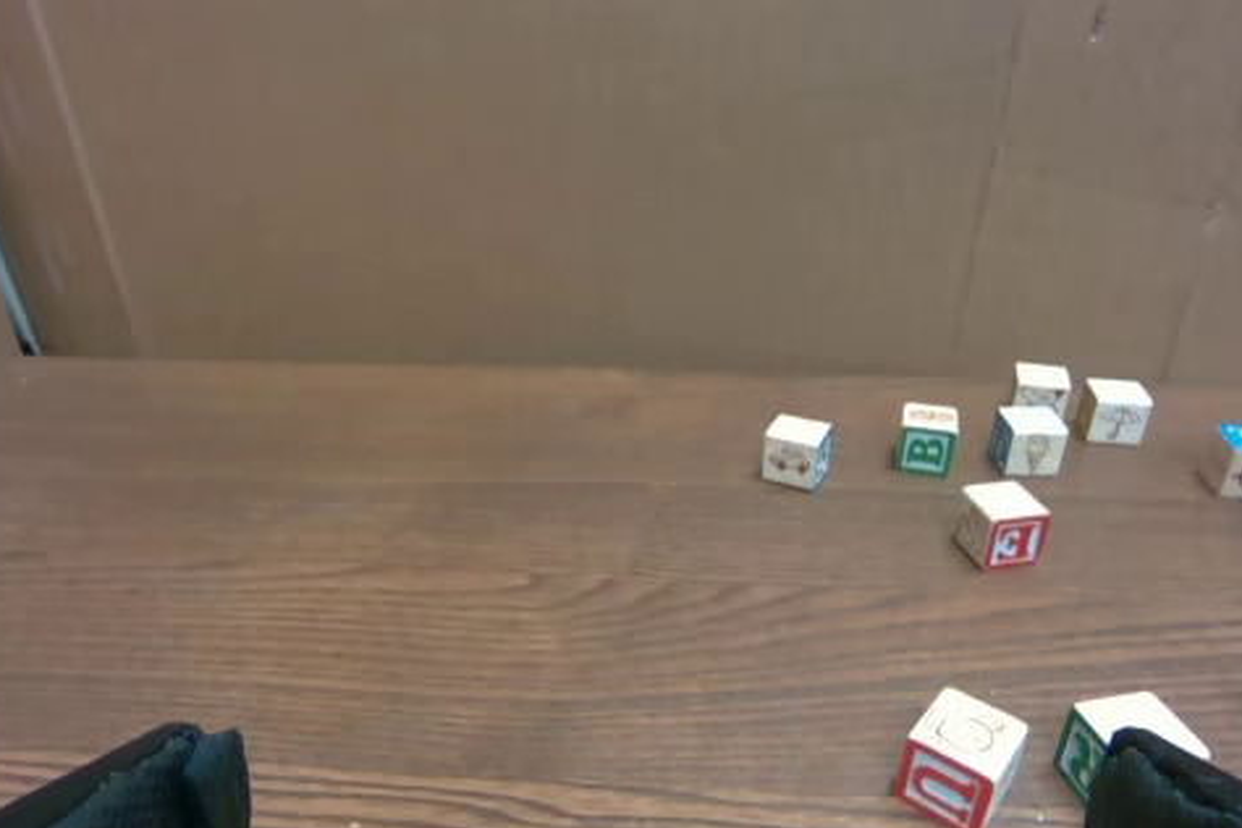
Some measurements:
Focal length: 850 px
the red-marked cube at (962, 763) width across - 1.4 in
